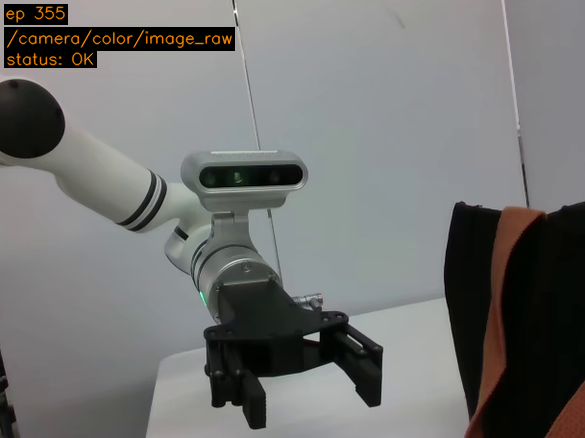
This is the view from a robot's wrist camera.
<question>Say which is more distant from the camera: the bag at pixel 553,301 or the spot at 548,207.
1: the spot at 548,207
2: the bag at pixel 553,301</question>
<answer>1: the spot at 548,207</answer>
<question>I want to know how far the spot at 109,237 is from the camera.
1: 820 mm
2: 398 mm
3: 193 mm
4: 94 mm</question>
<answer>1: 820 mm</answer>
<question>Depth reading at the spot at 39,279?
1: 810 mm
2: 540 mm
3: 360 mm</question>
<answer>1: 810 mm</answer>
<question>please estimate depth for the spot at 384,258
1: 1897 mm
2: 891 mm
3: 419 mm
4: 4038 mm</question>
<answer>2: 891 mm</answer>
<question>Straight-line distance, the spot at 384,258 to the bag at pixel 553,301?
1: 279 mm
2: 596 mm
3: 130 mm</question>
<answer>2: 596 mm</answer>
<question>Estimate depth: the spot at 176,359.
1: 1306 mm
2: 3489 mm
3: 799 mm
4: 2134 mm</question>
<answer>3: 799 mm</answer>
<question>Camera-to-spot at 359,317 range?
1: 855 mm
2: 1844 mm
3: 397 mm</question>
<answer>1: 855 mm</answer>
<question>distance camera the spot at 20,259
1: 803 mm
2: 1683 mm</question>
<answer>1: 803 mm</answer>
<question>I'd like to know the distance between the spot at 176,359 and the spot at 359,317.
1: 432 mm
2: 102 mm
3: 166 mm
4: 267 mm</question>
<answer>4: 267 mm</answer>
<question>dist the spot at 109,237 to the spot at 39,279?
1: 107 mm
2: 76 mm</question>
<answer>1: 107 mm</answer>
